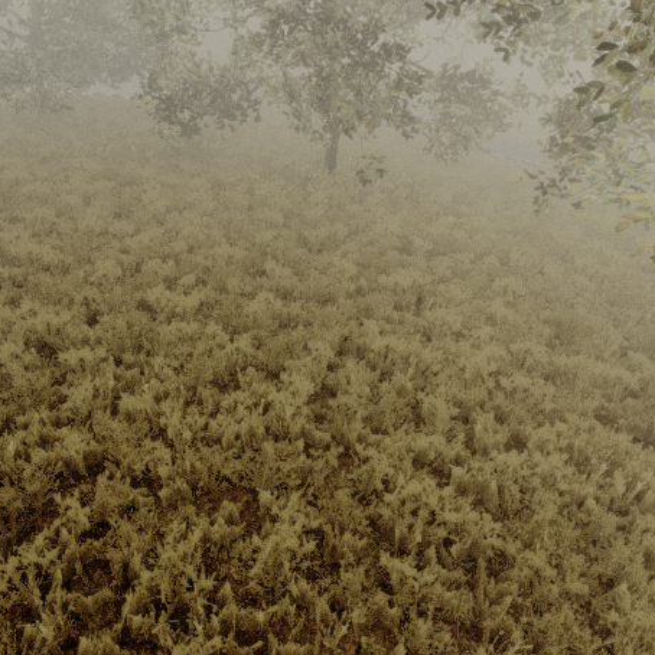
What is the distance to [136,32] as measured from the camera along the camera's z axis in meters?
20.4

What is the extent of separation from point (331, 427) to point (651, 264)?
33.6 feet

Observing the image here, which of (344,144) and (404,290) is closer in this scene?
(404,290)

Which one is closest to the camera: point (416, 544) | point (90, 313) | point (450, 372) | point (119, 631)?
point (119, 631)

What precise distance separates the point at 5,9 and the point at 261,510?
85.2ft

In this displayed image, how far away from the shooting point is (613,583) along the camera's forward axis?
491 cm

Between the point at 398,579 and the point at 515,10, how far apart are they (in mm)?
7134

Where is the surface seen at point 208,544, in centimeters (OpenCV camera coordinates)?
(-107, 189, 425)

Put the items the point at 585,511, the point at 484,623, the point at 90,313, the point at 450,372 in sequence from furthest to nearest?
the point at 90,313, the point at 450,372, the point at 585,511, the point at 484,623

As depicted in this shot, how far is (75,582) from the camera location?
13.6 feet

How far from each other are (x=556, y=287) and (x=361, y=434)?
6.85 meters

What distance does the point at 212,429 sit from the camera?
5522mm

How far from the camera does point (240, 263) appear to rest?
30.2 ft

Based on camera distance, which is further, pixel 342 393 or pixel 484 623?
pixel 342 393

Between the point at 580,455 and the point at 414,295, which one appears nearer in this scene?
the point at 580,455

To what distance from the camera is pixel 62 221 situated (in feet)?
32.4

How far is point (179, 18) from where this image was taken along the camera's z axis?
11179 mm

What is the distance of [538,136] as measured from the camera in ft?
105

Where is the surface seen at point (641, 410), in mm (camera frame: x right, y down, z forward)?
(4211, 1071, 6713)

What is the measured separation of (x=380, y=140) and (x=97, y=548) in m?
23.1

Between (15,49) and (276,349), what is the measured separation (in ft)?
58.5

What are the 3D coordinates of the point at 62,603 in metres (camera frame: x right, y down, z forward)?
(-2.14, 2.20, 3.85)

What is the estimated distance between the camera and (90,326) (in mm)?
7277
